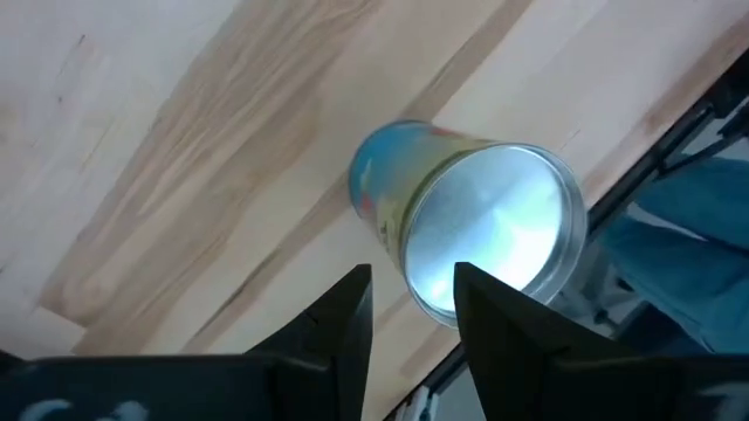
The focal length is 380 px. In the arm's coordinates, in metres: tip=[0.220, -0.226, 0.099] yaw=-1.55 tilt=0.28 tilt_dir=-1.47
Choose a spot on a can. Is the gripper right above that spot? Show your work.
Can: pixel (503, 220)
Where the gripper would land: (352, 200)
Gap right in the picture: about 0.039 m
Gap up in the picture: about 0.009 m, after correcting for the viewing angle (in raw pixels, the point is below the landing spot)
Picture right, in the arm's axes = (cos(yaw), sin(yaw)) = (cos(-1.55), sin(-1.55)) = (0.021, -1.000)
Picture up, in the arm's axes = (-sin(yaw), cos(yaw)) = (1.000, 0.021)
Move = gap right * picture right + gap up * picture up = 0.039 * (0.021, -1.000) + 0.009 * (1.000, 0.021) = (0.010, -0.039) m
Goal = tip + move = (0.220, -0.226) + (0.010, -0.039) = (0.230, -0.265) m
Length of the move = sqrt(0.010^2 + (-0.039)^2) = 0.040 m
Lined up (within 0.02 m)? 0.040 >= 0.02, so no
